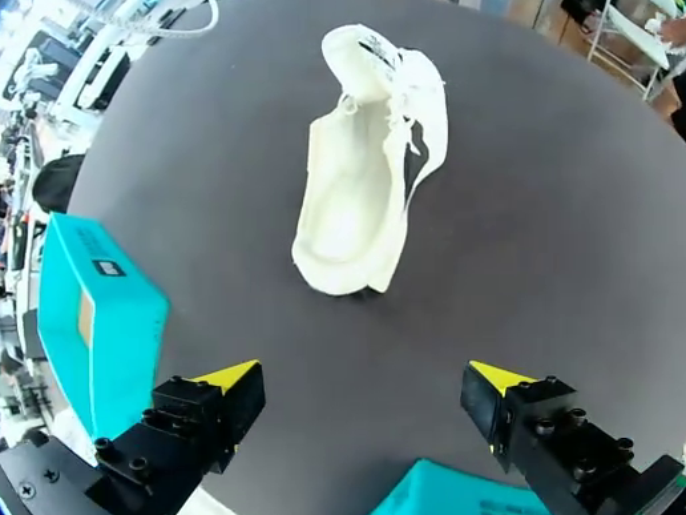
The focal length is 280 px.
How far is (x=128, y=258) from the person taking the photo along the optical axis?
408 millimetres

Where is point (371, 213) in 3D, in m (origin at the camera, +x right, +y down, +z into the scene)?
(0.023, -0.036, 0.231)

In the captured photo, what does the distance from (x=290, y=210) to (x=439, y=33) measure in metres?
0.34

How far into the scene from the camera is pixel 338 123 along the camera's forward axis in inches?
8.42

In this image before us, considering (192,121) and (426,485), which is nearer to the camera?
(426,485)

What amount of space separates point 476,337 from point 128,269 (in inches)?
20.44

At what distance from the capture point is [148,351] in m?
0.35

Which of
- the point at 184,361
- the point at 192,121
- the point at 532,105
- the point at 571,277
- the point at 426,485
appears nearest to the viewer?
the point at 426,485

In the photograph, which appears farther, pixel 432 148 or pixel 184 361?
pixel 184 361

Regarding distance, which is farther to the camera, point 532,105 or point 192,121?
point 192,121

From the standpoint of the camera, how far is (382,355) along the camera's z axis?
0.944 feet

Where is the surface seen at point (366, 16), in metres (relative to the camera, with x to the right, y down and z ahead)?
(0.028, -0.396, 0.336)

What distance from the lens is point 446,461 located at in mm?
254

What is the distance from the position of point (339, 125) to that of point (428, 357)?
0.793 ft

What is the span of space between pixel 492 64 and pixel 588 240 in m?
0.27

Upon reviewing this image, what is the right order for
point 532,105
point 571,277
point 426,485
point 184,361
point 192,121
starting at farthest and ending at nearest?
point 192,121 > point 184,361 > point 532,105 > point 571,277 > point 426,485

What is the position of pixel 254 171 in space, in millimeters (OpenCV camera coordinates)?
(-119, -114, 349)

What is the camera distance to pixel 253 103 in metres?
0.36

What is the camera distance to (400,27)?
12.55 inches

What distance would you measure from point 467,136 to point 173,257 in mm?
438

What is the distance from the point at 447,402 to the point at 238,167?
15.54 inches

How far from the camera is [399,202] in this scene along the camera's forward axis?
8.45 inches

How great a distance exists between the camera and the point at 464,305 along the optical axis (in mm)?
270
